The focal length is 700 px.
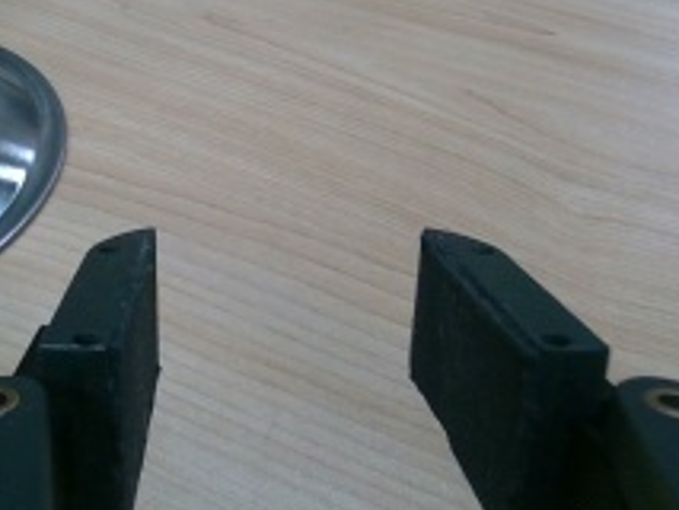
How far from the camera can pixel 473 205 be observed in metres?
0.245

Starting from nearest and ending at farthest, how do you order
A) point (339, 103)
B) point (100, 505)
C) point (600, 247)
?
point (100, 505) < point (600, 247) < point (339, 103)

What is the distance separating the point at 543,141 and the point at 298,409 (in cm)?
14.5

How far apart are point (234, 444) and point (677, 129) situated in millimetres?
210

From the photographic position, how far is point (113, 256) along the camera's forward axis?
0.301 feet

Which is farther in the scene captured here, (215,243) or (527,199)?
(527,199)

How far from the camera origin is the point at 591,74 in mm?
300

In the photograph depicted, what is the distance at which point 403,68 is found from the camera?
0.949 feet

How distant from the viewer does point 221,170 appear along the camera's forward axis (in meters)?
0.240

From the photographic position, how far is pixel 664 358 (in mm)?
217

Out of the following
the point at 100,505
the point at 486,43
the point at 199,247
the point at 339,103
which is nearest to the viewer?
the point at 100,505

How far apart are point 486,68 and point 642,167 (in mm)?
71

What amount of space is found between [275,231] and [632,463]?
16.6 cm

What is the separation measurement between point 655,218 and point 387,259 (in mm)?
95

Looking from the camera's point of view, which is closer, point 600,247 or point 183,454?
point 183,454

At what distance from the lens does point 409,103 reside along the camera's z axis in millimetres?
275

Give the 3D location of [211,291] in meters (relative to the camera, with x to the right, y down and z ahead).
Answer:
(-0.039, 0.011, 0.208)

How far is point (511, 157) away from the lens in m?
0.263

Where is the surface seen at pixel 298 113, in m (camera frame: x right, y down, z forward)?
(-0.016, -0.054, 0.264)

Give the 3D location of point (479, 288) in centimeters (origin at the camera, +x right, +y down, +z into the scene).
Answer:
(1.7, 0.4, 9.0)

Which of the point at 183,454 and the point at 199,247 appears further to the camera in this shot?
the point at 199,247

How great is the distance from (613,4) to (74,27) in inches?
9.57

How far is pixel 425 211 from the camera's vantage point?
24.1 cm
